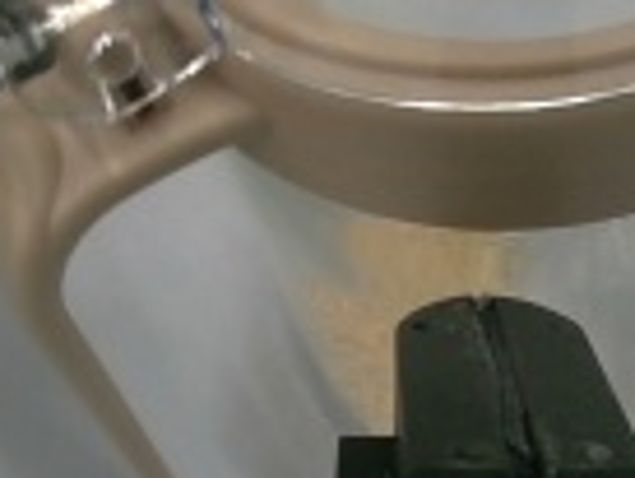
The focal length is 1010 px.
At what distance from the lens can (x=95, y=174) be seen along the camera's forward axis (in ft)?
0.37

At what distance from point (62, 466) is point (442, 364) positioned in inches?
4.17

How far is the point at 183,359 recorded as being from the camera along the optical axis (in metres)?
0.18

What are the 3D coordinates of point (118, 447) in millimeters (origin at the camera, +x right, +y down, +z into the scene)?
(-33, 35, 168)

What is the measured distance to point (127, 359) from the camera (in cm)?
18.5

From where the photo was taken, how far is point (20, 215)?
11.2 cm

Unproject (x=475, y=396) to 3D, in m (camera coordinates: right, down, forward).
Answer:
(0.014, 0.013, 0.085)

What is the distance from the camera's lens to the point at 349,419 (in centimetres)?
16.9

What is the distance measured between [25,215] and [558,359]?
0.192 feet

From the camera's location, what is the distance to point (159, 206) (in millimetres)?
203

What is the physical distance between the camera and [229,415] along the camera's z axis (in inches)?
6.87

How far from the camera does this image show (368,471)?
0.285ft

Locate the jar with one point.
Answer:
(535, 58)
